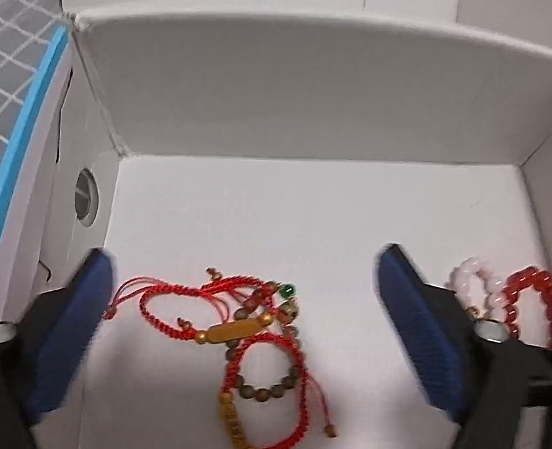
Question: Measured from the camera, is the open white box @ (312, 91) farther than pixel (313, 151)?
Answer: No.

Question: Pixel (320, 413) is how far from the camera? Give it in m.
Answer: Roughly 0.209 m.

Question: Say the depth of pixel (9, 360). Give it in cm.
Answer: Depth: 6.4 cm.

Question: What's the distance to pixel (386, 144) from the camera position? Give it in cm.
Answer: Close to 26.3 cm.

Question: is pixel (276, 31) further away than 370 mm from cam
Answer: No.

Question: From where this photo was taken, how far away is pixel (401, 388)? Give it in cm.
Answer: The depth is 21.8 cm.

